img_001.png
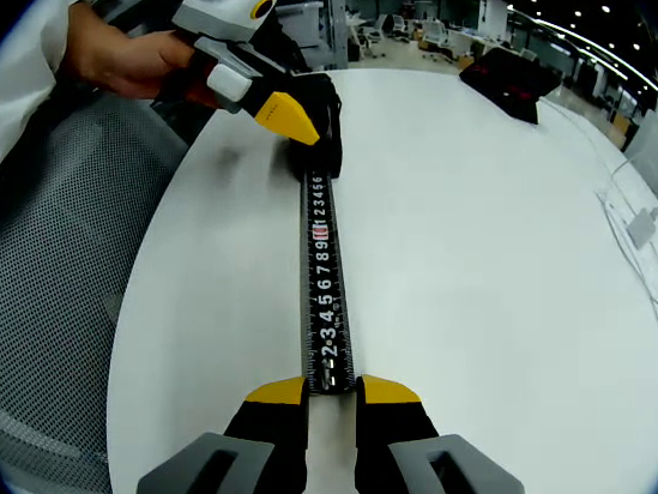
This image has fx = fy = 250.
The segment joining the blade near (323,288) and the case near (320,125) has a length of 137 millimeters.
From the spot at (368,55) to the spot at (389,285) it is 3889 millimeters.
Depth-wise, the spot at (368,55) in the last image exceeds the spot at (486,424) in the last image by 2748 millimeters.
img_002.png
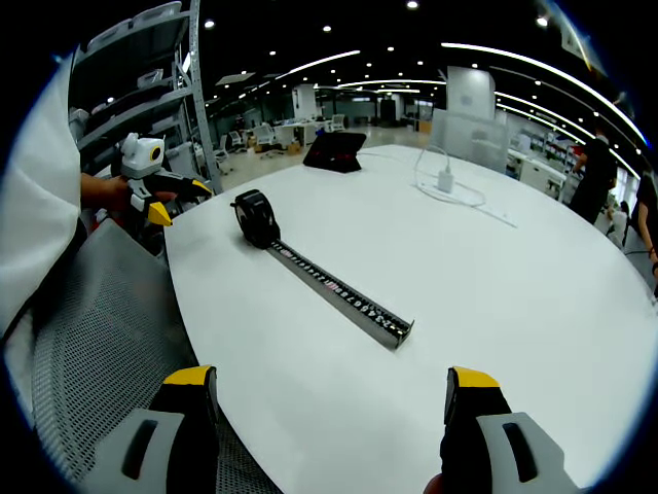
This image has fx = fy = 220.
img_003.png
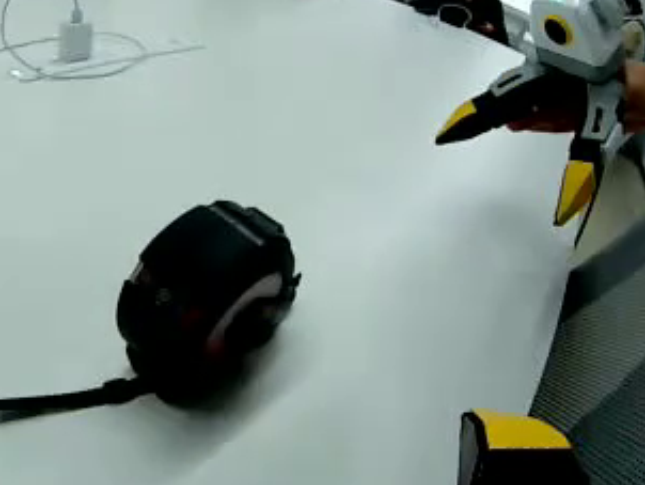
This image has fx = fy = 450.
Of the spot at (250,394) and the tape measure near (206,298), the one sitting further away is the spot at (250,394).
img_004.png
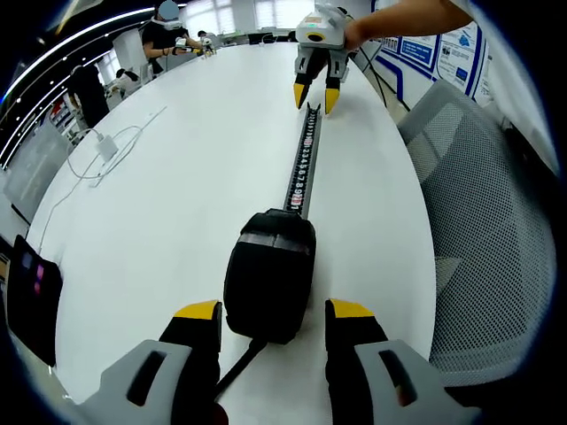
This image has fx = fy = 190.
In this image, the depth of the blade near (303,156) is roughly 232 millimeters.
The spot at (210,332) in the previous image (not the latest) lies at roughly 172 millimeters from the camera.
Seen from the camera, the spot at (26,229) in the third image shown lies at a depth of 256 millimeters.
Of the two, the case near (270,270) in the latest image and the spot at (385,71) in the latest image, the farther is the spot at (385,71) in the latest image.
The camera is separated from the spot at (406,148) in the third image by 516 millimeters.
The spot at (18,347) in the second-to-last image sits 193 millimeters from the camera.
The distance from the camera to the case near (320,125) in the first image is 197 millimeters.
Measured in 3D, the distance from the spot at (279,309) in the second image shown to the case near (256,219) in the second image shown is 157 millimeters.
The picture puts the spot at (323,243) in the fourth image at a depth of 177 millimeters.
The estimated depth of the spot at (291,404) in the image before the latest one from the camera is 225 millimeters.
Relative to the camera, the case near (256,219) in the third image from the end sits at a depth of 314 millimeters.
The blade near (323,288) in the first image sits 146 millimeters from the camera.
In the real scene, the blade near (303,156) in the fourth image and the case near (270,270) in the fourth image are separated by 185 millimeters, point to point.
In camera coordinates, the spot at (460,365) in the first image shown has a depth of 120 millimeters.
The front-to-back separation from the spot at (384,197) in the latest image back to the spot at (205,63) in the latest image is 547 millimeters.
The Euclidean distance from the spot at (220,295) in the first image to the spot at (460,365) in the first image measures 157 millimeters.
